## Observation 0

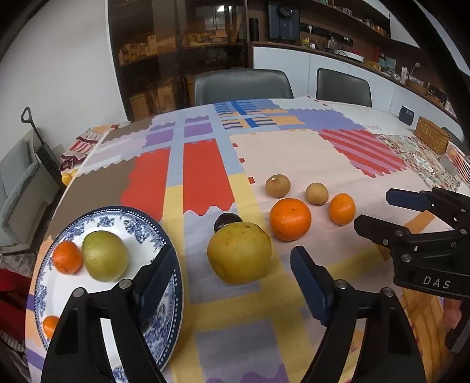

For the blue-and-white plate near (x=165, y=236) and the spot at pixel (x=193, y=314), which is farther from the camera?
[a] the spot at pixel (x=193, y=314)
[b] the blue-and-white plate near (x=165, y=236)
b
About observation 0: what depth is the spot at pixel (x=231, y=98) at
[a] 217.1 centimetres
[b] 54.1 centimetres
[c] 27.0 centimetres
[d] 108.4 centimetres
b
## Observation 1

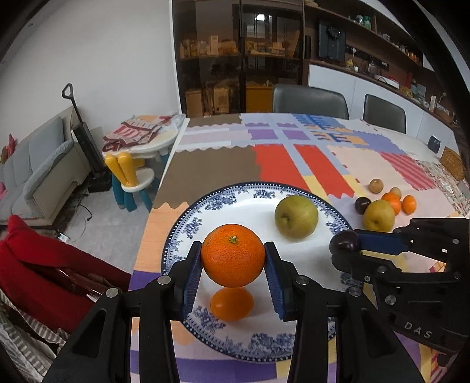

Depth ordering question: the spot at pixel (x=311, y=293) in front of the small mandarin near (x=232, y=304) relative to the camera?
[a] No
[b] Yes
b
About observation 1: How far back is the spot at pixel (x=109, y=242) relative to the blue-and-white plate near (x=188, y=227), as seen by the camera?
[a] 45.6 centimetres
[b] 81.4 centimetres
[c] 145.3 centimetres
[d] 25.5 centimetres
b
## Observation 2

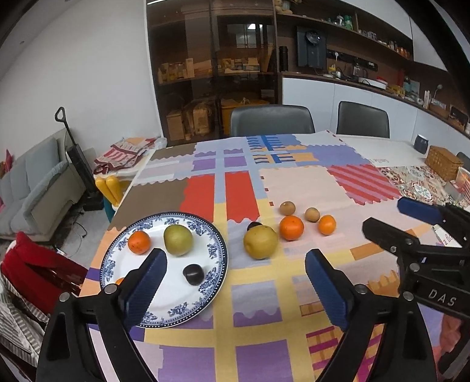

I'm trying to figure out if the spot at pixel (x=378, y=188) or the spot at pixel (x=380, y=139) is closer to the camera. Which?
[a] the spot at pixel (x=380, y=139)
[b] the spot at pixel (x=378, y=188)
b
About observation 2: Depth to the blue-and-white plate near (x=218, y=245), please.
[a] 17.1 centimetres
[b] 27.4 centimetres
b
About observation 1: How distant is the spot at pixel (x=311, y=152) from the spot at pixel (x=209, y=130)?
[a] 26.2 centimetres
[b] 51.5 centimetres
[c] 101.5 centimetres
a
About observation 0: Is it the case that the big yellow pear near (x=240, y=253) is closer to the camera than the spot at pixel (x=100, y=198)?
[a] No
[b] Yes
b
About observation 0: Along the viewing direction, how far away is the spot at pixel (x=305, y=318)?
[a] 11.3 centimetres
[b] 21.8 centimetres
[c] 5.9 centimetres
a
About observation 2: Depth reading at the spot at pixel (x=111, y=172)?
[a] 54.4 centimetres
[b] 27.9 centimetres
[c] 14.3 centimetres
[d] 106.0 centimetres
d
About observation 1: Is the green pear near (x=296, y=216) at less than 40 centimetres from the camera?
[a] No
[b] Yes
b
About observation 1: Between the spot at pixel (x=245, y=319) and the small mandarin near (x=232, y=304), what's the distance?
2.7 centimetres
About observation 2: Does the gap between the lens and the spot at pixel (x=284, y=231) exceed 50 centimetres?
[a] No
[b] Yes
a
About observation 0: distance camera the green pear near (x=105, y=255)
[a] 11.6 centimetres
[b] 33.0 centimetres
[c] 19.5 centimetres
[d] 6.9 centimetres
a
